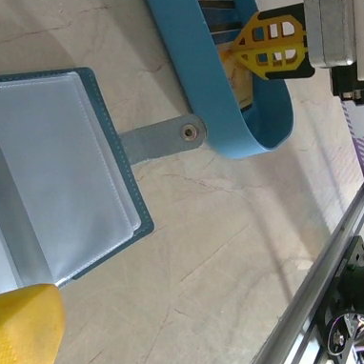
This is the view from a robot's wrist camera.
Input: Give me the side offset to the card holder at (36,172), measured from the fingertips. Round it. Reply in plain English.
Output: The horizontal offset in the image from the tool tip to the card holder at (36,172) is 3 inches to the left.
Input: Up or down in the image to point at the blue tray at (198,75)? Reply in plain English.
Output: In image space, the end effector points at the blue tray at (198,75) after moving up.
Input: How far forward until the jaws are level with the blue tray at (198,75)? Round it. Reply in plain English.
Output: The fingertips would draw level with the blue tray at (198,75) after a forward move of 8 inches.
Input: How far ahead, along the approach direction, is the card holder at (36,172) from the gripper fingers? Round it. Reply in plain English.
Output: Along the tool axis, the card holder at (36,172) sits beyond the tool tip by 3 inches.
